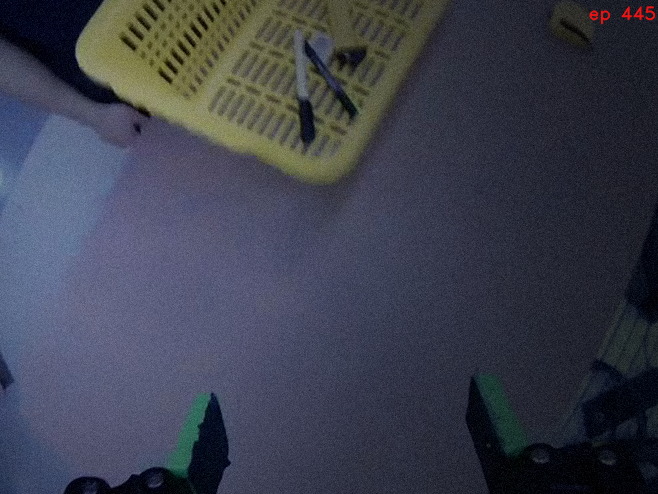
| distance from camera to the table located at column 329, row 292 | 46 cm. |
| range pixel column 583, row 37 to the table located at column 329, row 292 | 44 cm. |
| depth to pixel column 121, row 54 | 35 cm. |
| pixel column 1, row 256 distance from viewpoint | 144 cm. |
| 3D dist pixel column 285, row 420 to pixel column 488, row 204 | 32 cm. |
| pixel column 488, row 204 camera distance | 46 cm. |
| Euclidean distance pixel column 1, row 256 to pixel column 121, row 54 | 158 cm. |
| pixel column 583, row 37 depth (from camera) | 45 cm. |
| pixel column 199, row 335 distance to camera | 47 cm. |
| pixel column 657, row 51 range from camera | 46 cm. |
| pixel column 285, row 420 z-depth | 45 cm. |
